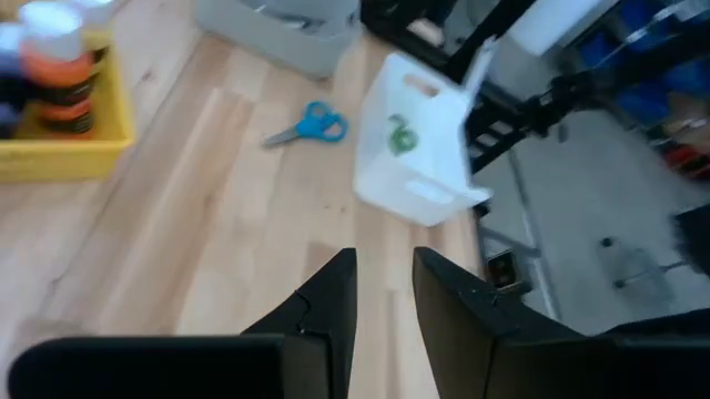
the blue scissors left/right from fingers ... Left 53 millimeters
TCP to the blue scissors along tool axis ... 338 millimeters
